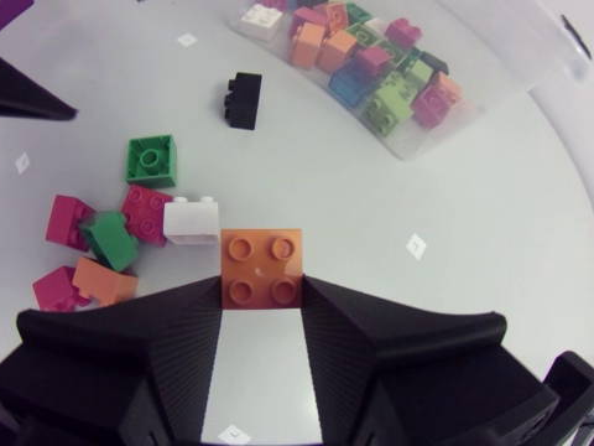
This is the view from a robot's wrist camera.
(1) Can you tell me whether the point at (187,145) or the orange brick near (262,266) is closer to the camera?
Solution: orange brick near (262,266)
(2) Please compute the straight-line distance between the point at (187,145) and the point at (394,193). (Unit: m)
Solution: 0.166
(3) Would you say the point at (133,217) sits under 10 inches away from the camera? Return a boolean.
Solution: True
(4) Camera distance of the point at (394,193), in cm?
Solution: 21.9
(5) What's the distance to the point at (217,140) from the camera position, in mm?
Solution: 198
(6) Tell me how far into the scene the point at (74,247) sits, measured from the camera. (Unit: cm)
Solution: 13.8
